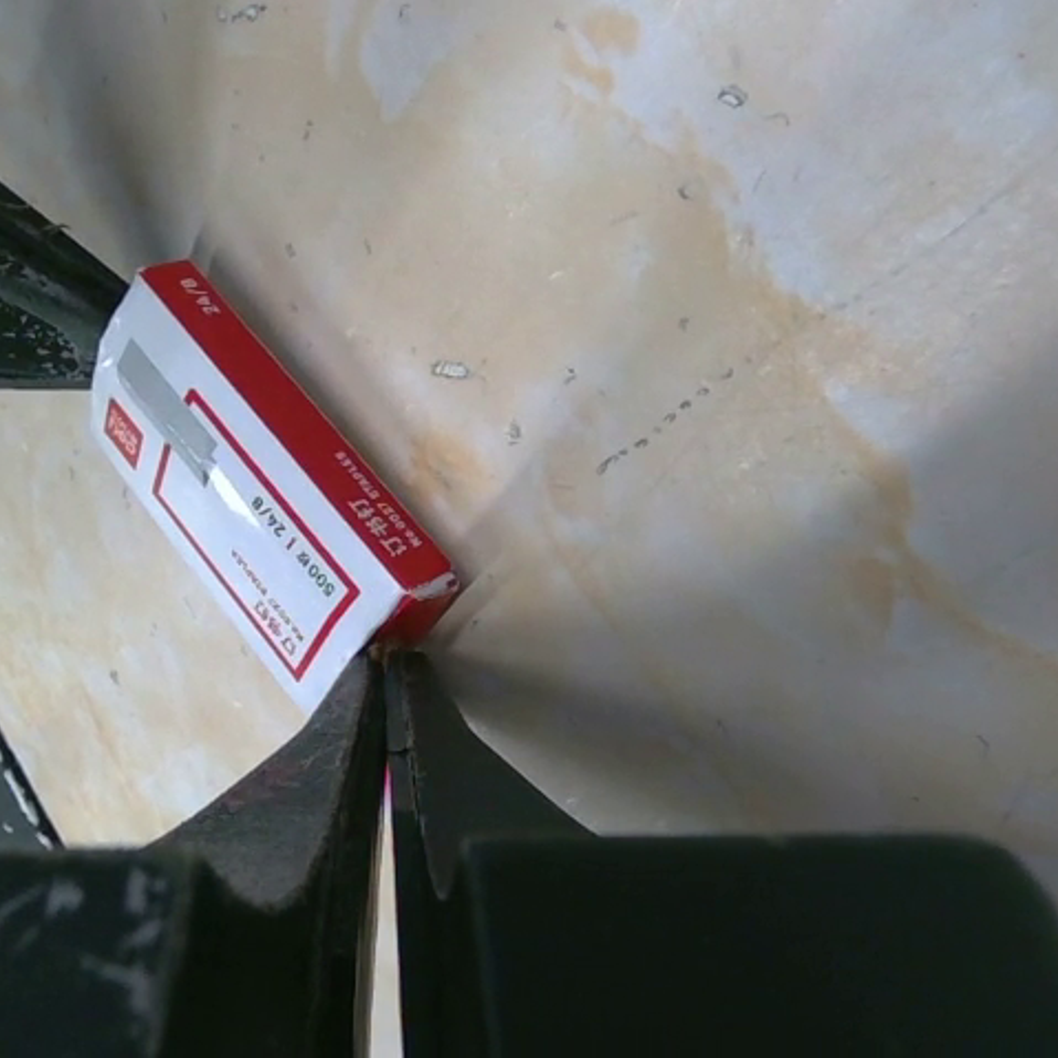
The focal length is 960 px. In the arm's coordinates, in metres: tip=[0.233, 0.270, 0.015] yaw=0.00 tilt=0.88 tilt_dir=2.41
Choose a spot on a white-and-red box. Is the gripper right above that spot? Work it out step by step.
White-and-red box: pixel (328, 573)
Where the gripper would land: (406, 658)
Offset right in the picture ≈ -0.005 m
Offset up in the picture ≈ 0.016 m
Picture right, in the arm's axes = (cos(yaw), sin(yaw)) = (cos(0.00), sin(0.00)) = (1.000, 0.000)
Picture up, in the arm's axes = (-sin(yaw), cos(yaw)) = (0.000, 1.000)
Move = offset right × picture right + offset up × picture up = -0.005 × (1.000, 0.000) + 0.016 × (0.000, 1.000) = (-0.005, 0.016) m
Target = tip + move = (0.233, 0.270) + (-0.005, 0.016) = (0.228, 0.286) m
Distance to move = √((-0.005)² + 0.016²) = 0.017 m
Lined up (within 0.02 m)? 0.017 < 0.02, so yes
